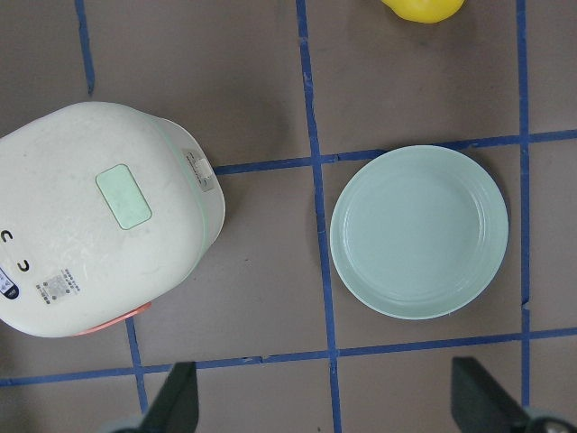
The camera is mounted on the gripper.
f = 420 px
Query: Would placing the mint-green button located at (x=124, y=198) require more free space than placing the plate located at (x=419, y=225)?
Result: no
Query: For a product photo, which of the plate located at (x=419, y=225) or the mint-green button located at (x=124, y=198) would fit in the smaller light tent?
Result: the mint-green button
Query: Panning which way, left or right, would be a mistake if you want the mint-green button located at (x=124, y=198) centred in the shot?
Result: right
